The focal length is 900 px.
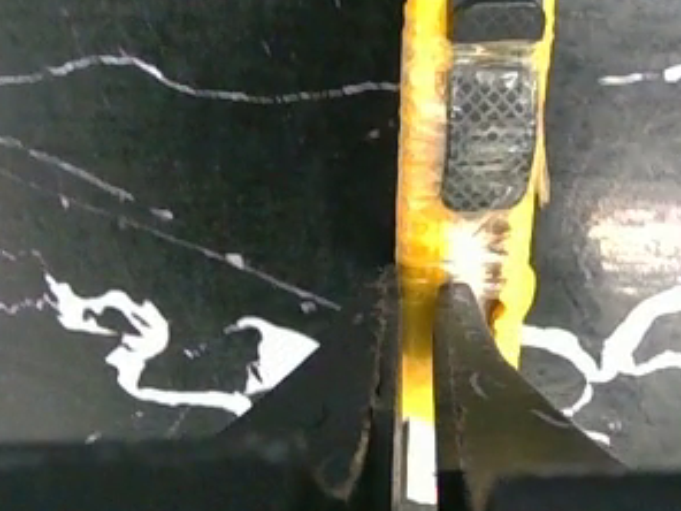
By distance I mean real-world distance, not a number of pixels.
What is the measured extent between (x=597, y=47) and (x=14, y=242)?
0.349 feet

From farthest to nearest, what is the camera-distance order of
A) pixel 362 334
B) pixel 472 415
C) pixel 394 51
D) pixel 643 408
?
pixel 643 408 → pixel 394 51 → pixel 362 334 → pixel 472 415

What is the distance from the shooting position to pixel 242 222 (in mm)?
158

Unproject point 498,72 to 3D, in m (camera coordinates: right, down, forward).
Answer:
(0.023, -0.026, 0.127)

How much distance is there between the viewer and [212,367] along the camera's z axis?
0.561 feet

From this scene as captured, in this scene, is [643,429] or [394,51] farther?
[643,429]

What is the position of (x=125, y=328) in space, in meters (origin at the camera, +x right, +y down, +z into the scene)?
(-0.039, 0.013, 0.170)

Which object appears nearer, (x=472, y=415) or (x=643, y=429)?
(x=472, y=415)

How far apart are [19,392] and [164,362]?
1.16 inches

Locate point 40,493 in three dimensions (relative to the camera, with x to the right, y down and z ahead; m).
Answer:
(-0.011, 0.009, 0.036)

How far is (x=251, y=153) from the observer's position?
0.153m

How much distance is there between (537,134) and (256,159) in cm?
4.8

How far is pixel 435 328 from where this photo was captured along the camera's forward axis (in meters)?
0.129

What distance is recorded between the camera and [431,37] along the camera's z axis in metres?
0.127

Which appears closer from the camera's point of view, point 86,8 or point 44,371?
point 86,8

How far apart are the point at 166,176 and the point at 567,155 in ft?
0.223

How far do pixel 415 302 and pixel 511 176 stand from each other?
25mm

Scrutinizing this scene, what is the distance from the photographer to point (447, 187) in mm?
135

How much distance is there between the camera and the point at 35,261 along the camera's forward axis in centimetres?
16.7

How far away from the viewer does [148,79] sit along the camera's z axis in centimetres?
15.0

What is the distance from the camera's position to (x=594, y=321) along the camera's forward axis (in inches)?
6.19

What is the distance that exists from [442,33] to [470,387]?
0.054 meters

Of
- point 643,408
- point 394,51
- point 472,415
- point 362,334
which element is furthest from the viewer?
point 643,408
